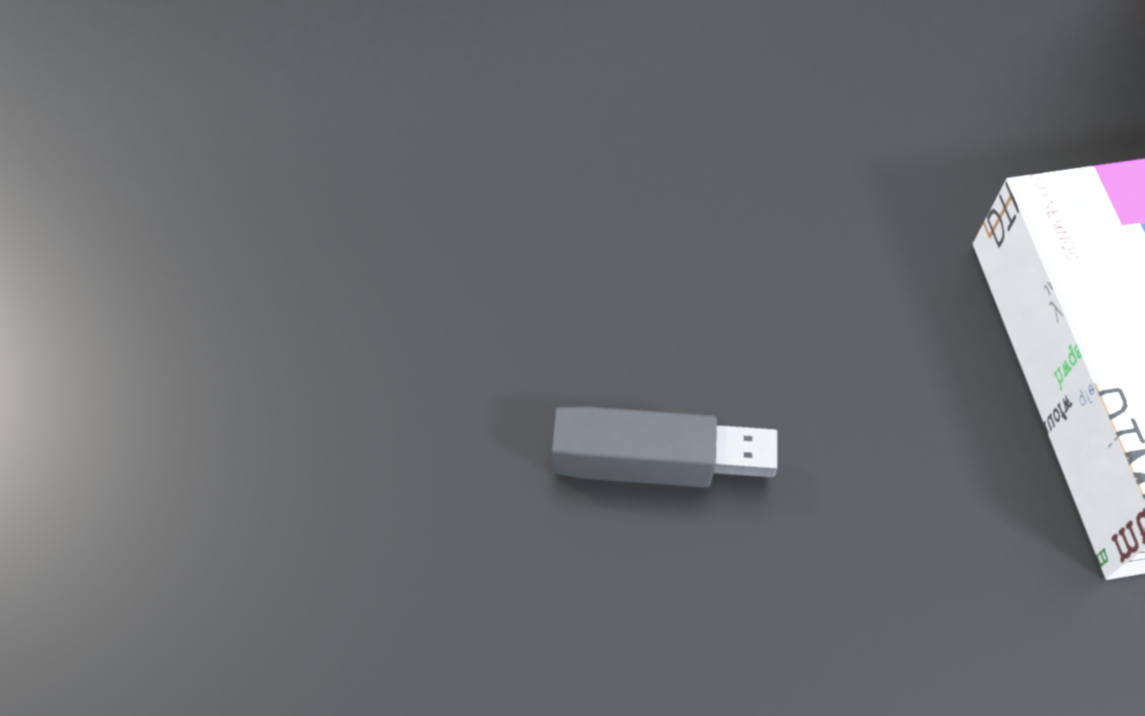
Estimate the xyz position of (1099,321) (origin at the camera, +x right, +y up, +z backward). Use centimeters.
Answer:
(10.0, 0.7, -22.6)

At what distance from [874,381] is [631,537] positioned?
61 mm

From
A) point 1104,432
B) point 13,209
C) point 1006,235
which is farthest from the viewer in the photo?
point 13,209

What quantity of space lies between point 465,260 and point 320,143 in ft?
0.158

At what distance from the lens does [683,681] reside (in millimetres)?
219

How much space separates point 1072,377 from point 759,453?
6.1cm

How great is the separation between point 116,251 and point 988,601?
7.73 inches

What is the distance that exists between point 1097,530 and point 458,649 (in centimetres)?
12.3

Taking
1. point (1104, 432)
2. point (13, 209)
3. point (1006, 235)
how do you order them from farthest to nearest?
point (13, 209)
point (1006, 235)
point (1104, 432)

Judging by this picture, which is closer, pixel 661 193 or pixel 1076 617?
pixel 1076 617

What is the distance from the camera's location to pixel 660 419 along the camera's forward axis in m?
0.230

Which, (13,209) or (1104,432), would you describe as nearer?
(1104,432)

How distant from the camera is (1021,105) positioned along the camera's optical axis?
0.930 feet

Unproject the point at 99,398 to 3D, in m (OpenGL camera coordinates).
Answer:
(-0.098, -0.008, -0.247)

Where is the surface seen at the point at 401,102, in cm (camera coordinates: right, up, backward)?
(-4.1, 6.1, -28.4)

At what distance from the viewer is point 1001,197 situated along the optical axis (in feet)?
0.808

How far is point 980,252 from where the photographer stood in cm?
26.0

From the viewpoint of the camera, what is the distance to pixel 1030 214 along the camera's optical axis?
0.237 meters

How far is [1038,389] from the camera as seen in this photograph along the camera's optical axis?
0.797 feet

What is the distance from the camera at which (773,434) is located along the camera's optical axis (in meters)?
0.231

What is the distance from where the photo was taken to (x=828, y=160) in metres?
0.276

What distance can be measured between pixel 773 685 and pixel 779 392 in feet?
0.198
